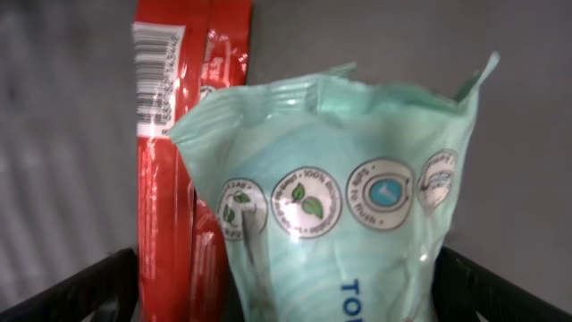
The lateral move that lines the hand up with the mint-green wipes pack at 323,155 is 1 cm right.
